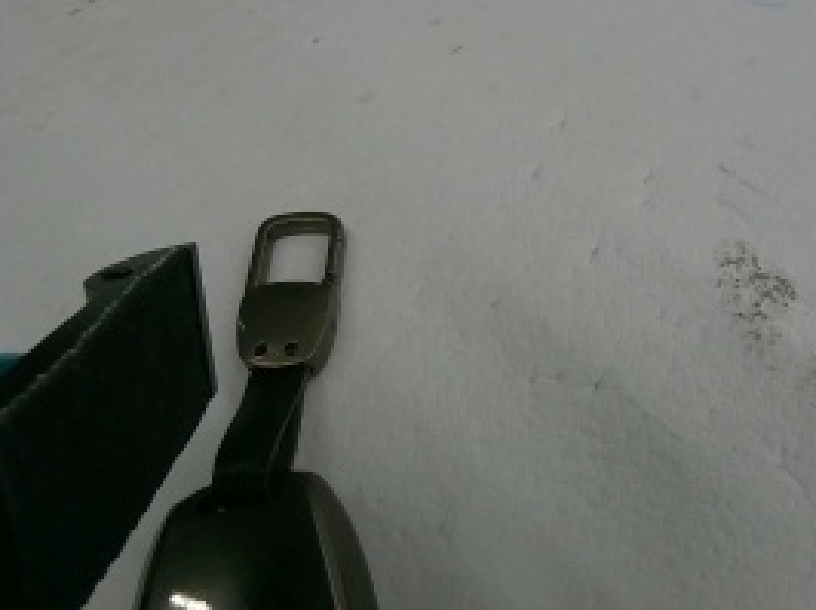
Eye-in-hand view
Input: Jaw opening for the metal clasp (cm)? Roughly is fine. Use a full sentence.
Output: To grasp the metal clasp, the gripper must open about 2 centimeters.
